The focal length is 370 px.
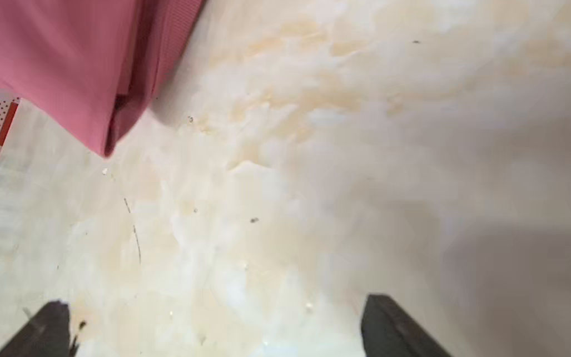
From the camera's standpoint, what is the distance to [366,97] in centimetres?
15.0

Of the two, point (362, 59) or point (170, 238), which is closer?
point (362, 59)

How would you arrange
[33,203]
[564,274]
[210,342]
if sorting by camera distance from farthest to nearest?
[33,203]
[210,342]
[564,274]

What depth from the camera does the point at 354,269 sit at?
0.142 metres

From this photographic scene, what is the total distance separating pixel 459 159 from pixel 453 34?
1.61 inches

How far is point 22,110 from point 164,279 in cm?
40.5

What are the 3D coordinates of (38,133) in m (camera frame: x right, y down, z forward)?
(-0.283, -0.046, 0.384)

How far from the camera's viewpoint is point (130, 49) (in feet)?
0.634

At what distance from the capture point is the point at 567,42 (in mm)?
117

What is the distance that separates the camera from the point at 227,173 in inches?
7.40

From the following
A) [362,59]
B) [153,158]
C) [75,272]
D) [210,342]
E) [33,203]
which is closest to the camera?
[362,59]

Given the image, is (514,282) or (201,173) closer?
(514,282)

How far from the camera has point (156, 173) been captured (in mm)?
226

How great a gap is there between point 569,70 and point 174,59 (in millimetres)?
192

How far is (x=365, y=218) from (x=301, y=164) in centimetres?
3.4

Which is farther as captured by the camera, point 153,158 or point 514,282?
point 153,158

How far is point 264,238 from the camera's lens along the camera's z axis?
168 millimetres

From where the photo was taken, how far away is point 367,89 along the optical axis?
15.1 centimetres

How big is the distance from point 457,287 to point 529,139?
44 millimetres

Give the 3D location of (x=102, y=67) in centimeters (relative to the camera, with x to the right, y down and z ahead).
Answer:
(-9.9, -5.6, 18.3)

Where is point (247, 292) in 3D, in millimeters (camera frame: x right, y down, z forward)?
(-17, 44, 168)

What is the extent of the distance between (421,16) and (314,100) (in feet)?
0.162

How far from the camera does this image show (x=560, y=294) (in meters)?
0.111
